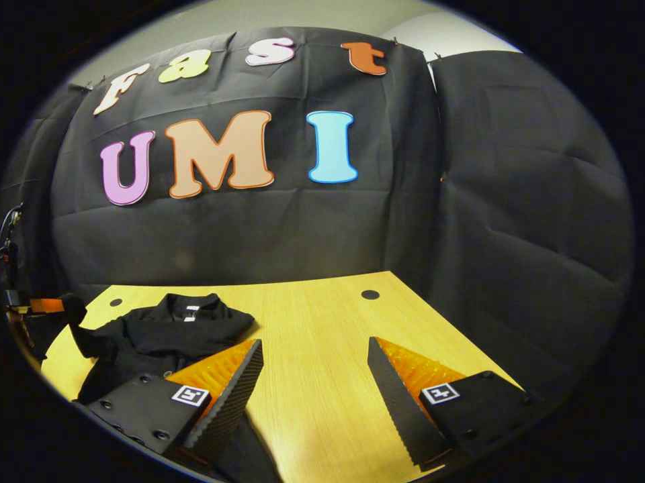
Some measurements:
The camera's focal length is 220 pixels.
Give me the range from the camera to the spot at <177, 393>.
5.3 centimetres
Need depth of the spot at <474, 365> from the camera.
27.3 centimetres
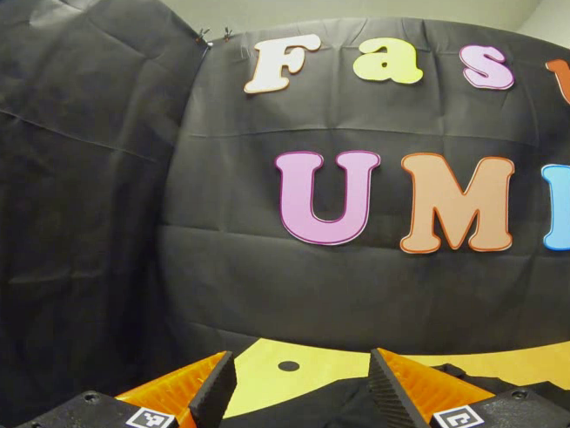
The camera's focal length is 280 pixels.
Give me the range from the camera to the spot at <457, 299>.
59.2 centimetres
Need depth of the spot at <149, 376> from the camera.
68.4 centimetres
